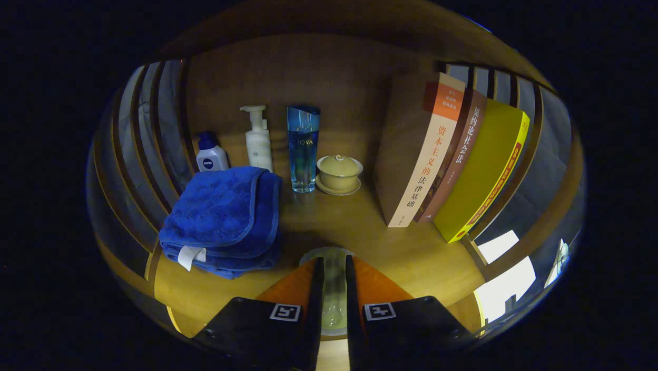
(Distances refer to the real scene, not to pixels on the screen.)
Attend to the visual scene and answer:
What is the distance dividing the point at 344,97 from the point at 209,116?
0.259 m

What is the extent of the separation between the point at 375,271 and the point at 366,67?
0.346m

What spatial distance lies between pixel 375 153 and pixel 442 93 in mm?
226

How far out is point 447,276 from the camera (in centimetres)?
16.8

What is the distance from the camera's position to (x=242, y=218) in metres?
0.171

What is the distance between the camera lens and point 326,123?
0.301 m

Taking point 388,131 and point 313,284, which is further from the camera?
point 388,131

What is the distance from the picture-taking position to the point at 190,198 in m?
0.182

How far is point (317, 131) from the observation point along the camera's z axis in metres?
0.252

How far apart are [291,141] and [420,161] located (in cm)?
18.9

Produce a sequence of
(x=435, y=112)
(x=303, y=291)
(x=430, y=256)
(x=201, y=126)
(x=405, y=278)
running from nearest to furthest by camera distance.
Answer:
(x=303, y=291), (x=435, y=112), (x=405, y=278), (x=430, y=256), (x=201, y=126)

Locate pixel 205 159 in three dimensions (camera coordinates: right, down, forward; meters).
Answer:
(-0.232, -0.058, 0.258)

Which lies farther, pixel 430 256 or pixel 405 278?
pixel 430 256

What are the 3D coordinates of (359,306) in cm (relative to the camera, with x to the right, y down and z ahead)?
(1.5, 7.2, 6.6)

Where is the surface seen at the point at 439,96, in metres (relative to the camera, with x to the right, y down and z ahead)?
(0.118, -0.113, 0.133)

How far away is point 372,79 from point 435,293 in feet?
1.331

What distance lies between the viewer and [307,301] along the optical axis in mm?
73

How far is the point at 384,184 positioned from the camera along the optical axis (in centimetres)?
29.0

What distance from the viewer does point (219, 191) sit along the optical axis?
0.187 metres

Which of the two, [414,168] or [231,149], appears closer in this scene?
[414,168]

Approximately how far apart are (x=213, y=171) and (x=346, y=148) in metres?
0.251

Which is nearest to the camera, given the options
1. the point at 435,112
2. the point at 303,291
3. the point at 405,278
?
the point at 303,291

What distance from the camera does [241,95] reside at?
0.782ft
